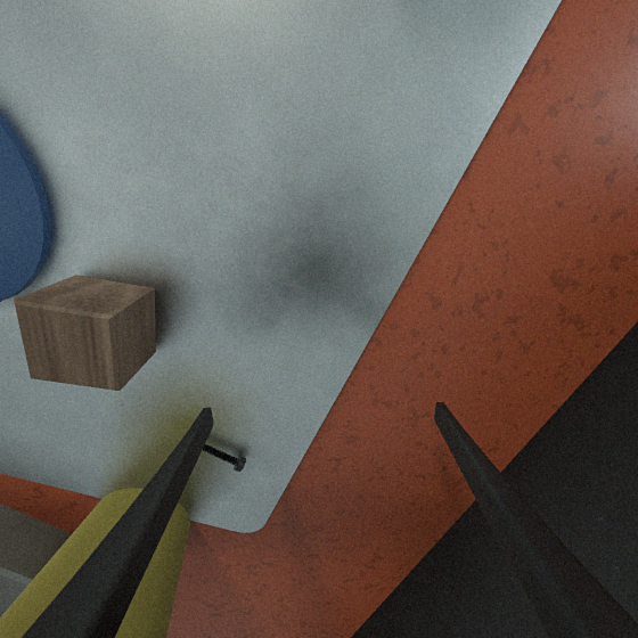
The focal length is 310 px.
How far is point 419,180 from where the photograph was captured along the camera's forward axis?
0.116 meters

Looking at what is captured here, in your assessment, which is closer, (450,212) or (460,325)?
(450,212)

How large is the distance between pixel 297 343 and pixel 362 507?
0.123m

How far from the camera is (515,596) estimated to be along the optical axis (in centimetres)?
35.2

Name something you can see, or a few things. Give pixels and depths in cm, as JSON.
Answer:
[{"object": "cube", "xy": [88, 332], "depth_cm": 10.4}, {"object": "cup", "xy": [76, 549], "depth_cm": 14.6}, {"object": "bolt", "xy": [227, 457], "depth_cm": 16.5}]

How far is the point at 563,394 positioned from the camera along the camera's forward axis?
160 millimetres

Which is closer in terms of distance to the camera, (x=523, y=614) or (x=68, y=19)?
(x=68, y=19)

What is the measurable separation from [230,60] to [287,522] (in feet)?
0.771

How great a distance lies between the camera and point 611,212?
0.404ft

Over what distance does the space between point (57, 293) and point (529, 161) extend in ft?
0.586

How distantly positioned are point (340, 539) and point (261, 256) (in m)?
0.193

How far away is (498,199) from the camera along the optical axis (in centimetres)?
12.1

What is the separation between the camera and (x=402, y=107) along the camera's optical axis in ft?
0.349

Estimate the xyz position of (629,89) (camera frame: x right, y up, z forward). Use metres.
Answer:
(0.107, 0.079, 0.107)

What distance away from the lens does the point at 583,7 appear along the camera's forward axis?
0.321 feet

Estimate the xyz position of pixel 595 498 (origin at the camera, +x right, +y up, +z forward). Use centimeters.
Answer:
(28.1, -18.2, 31.4)

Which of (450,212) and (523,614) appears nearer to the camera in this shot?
(450,212)

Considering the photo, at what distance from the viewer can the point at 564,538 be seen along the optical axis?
0.327 meters
